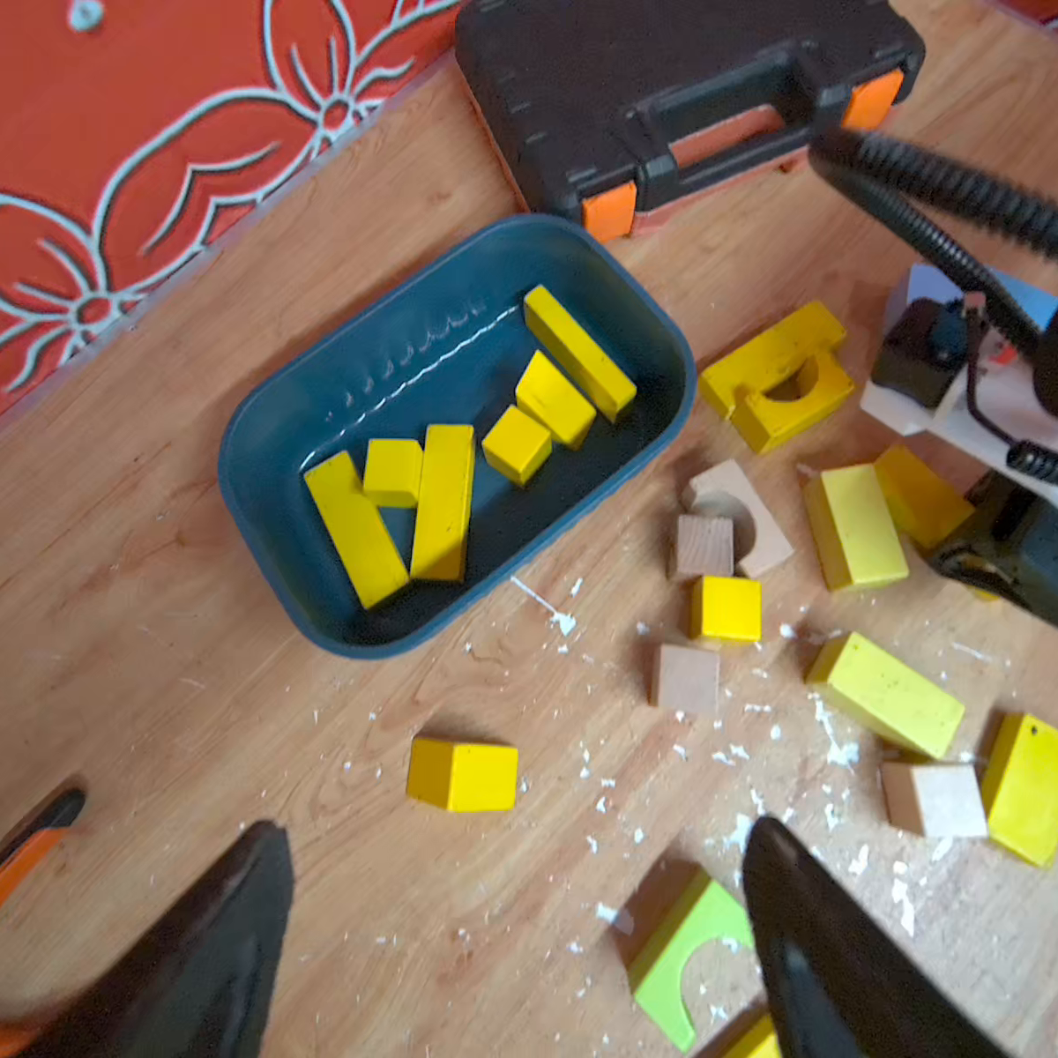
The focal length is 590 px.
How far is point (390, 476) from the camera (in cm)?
34.1
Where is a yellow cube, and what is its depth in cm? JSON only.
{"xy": [461, 773], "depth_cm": 29.7}
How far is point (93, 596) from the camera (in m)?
0.368
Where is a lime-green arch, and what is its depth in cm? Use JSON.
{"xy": [683, 953], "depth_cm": 26.5}
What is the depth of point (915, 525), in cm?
32.1
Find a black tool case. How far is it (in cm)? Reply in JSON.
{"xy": [617, 83], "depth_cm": 37.7}
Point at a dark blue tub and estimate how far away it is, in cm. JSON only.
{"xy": [353, 366], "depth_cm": 35.6}
